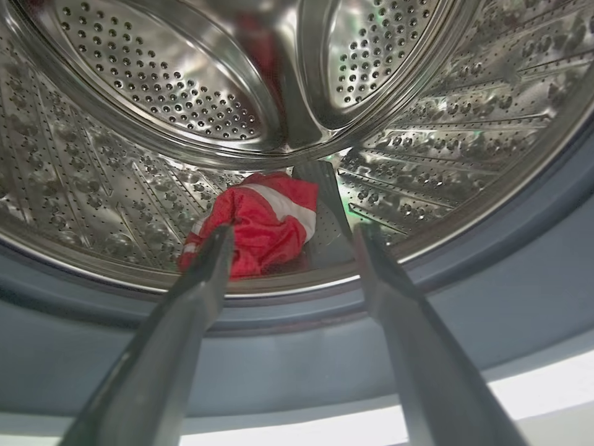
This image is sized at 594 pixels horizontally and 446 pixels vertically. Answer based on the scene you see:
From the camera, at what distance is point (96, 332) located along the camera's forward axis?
178mm

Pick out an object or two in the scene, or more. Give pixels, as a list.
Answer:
- drum (90, 173)

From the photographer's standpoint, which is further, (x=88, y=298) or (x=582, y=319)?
(x=88, y=298)

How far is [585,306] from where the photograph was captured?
0.141m

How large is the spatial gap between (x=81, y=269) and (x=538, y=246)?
276mm

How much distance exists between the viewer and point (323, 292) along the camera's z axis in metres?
0.250

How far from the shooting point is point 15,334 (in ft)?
0.468

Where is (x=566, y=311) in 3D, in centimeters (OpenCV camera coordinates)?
(13.6, 4.5, 14.8)

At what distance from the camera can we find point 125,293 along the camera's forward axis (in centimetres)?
20.4

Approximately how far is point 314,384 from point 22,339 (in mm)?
165

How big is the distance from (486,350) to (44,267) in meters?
0.261

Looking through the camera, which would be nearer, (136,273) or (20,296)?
(20,296)

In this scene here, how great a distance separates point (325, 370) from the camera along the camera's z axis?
0.687 ft

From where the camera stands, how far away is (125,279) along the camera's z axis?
20.9 cm

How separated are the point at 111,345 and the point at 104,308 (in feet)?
0.084

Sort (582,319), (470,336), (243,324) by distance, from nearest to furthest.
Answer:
(582,319), (470,336), (243,324)

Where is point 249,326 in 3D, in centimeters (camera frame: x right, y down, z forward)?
(-3.6, 7.9, 23.4)

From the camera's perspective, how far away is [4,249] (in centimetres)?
15.5
